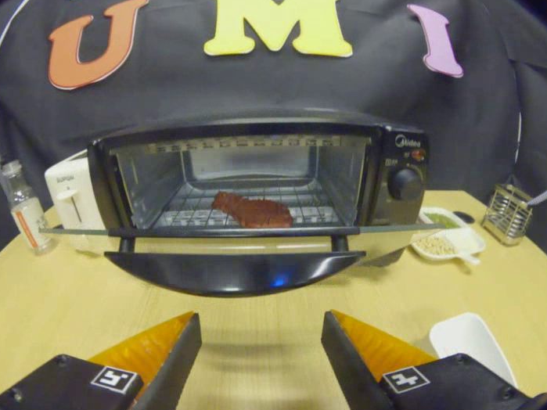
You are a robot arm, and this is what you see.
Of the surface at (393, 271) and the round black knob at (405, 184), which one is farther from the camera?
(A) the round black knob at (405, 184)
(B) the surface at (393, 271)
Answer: B
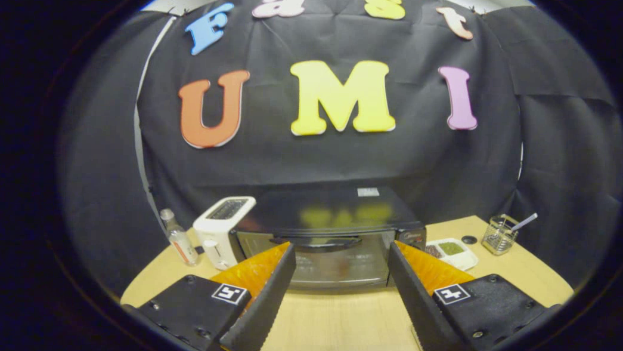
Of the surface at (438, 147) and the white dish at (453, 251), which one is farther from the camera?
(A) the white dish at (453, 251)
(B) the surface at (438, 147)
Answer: B
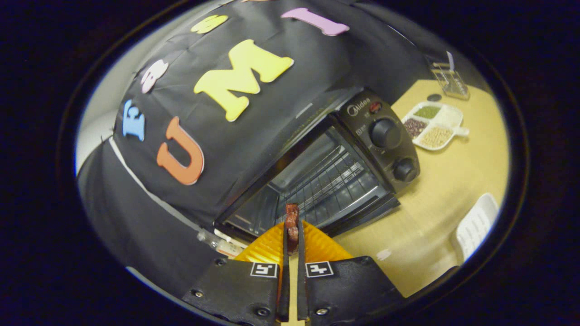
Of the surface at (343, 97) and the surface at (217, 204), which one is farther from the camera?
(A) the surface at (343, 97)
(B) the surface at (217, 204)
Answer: B
